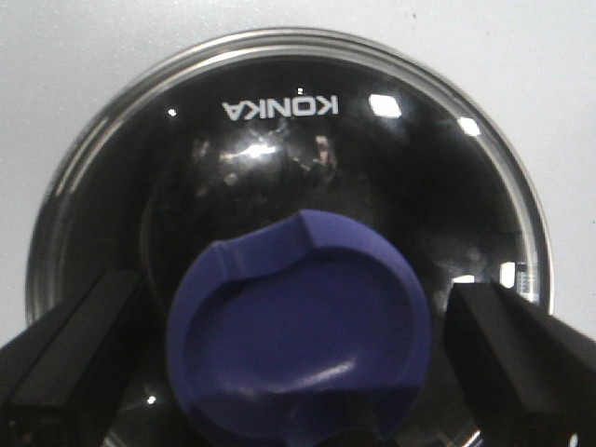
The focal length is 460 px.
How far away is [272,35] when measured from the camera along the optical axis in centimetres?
14.4

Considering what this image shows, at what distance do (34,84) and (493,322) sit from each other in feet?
0.748

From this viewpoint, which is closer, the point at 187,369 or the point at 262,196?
the point at 187,369

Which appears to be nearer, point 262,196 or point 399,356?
point 399,356

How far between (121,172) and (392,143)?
0.276 ft

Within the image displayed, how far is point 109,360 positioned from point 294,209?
6.4 cm

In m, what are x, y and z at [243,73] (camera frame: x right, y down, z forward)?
(-0.017, -0.040, 0.140)

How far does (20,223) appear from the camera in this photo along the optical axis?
0.231 metres

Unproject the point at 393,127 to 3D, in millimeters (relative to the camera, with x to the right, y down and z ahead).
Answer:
(29, -24, 141)

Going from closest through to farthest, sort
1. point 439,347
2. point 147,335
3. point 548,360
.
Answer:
1. point 548,360
2. point 147,335
3. point 439,347

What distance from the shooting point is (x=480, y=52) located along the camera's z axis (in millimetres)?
231

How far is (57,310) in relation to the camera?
0.336 feet

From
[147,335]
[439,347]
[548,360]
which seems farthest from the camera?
[439,347]

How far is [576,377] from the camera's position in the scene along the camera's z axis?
84 mm

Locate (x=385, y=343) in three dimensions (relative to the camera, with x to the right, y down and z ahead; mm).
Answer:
(19, 31, 103)

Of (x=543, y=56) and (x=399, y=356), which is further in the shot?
(x=543, y=56)

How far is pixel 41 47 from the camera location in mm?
225

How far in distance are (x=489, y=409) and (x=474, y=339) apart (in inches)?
0.57

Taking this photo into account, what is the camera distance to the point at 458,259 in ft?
0.467

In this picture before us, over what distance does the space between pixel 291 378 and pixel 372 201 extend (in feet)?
0.195

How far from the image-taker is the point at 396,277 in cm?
10.1

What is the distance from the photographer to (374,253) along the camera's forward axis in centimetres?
10.1
